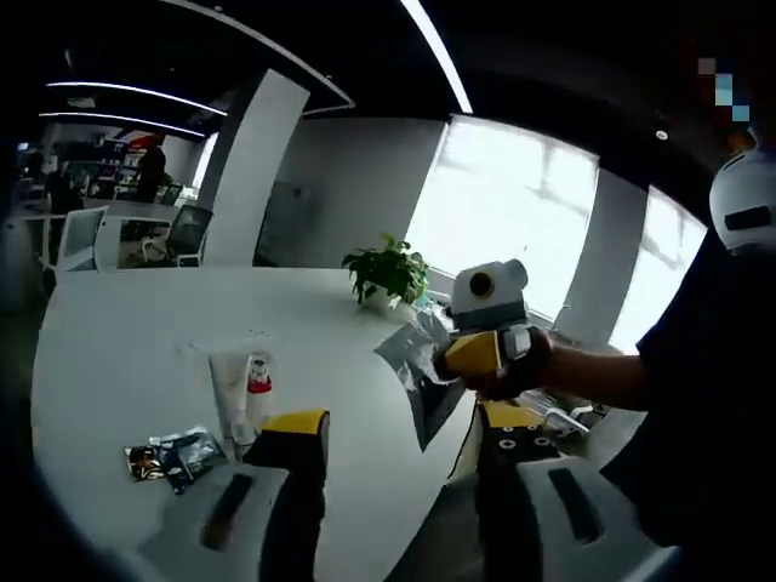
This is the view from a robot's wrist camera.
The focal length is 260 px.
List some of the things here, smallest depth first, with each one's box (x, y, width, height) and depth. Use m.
1. green potted plant: [342, 233, 86, 75]; 1.097 m
2. black office chair: [141, 205, 72, 62]; 1.541 m

